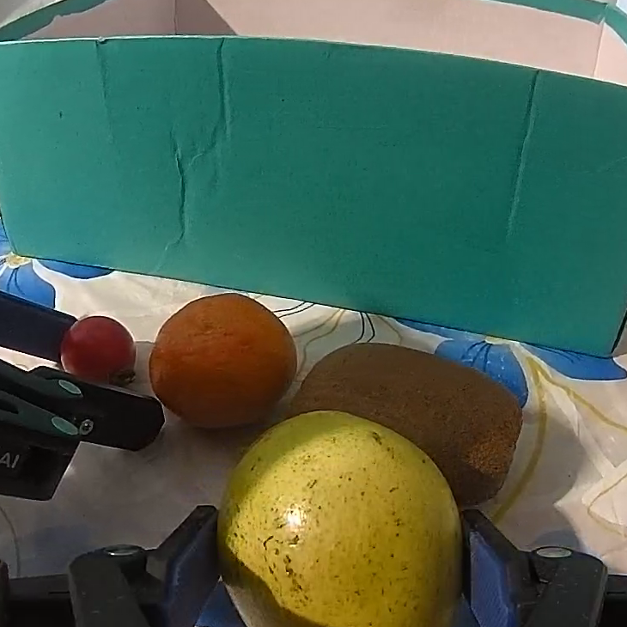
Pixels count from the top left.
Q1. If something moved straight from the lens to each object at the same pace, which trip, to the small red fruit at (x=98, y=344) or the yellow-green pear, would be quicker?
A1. The yellow-green pear

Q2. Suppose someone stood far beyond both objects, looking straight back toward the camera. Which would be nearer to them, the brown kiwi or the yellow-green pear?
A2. The brown kiwi

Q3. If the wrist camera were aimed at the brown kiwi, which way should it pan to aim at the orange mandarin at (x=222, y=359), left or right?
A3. Left

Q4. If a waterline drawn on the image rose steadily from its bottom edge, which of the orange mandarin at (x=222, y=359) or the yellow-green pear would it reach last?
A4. The orange mandarin

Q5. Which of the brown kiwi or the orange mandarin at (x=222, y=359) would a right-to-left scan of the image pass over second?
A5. The orange mandarin

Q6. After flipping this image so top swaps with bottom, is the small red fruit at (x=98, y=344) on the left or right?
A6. Left

